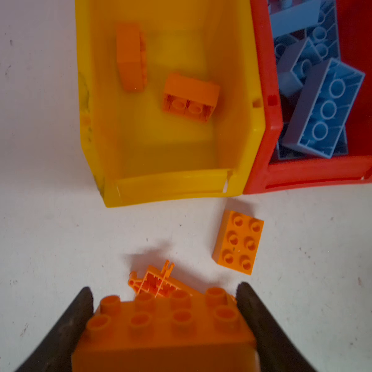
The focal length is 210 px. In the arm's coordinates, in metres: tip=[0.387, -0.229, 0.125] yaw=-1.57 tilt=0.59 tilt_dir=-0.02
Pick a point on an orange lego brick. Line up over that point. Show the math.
Orange lego brick: at (165, 332)
Spot straight below the gripper: (153, 303)
Gap right in the image ≈ 0.003 m
Gap up in the image ≈ -0.002 m
Image right, in the arm's axes = (cos(yaw), sin(yaw)) = (cos(-1.57), sin(-1.57)) = (0.001, -1.000)
Image up, in the arm's axes = (-sin(yaw), cos(yaw)) = (1.000, 0.001)
Move = gap right · image right + gap up · image up = 0.003 · (0.001, -1.000) + (-0.002) · (1.000, 0.001) = (-0.002, -0.003) m
New position = tip + move = (0.387, -0.229) + (-0.002, -0.003) = (0.385, -0.232) m
Distance to move = √((-0.002)² + (-0.003)²) = 0.004 m
Already lined up (within 0.02 m)? 0.004 < 0.02, so yes
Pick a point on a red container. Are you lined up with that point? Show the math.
Red container: at (307, 173)
Spot straight below the gripper: (153, 303)
Gap right in the image ≈ 0.128 m
Gap up in the image ≈ 0.066 m
Image right, in the arm's axes = (cos(yaw), sin(yaw)) = (cos(-1.57), sin(-1.57)) = (0.001, -1.000)
Image up, in the arm's axes = (-sin(yaw), cos(yaw)) = (1.000, 0.001)
Move = gap right · image right + gap up · image up = 0.128 · (0.001, -1.000) + 0.066 · (1.000, 0.001) = (0.066, -0.128) m
New position = tip + move = (0.387, -0.229) + (0.066, -0.128) = (0.453, -0.357) m
Distance to move = √(0.066² + (-0.128)²) = 0.144 m
Lined up (within 0.02 m)? 0.144 ≥ 0.02, so no
